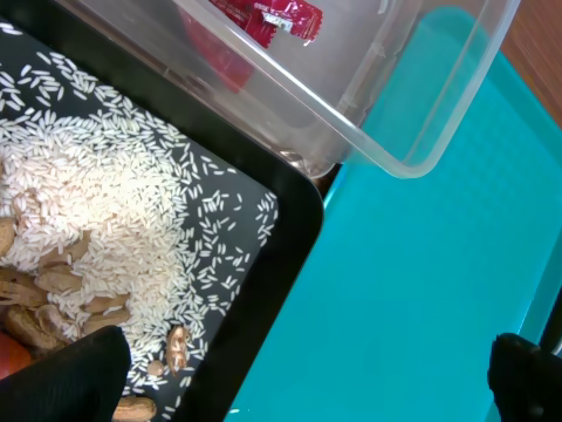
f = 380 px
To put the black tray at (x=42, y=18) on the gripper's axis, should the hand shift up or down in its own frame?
up
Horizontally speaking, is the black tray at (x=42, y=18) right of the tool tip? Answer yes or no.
no
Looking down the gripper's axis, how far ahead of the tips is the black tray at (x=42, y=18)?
4.6 inches
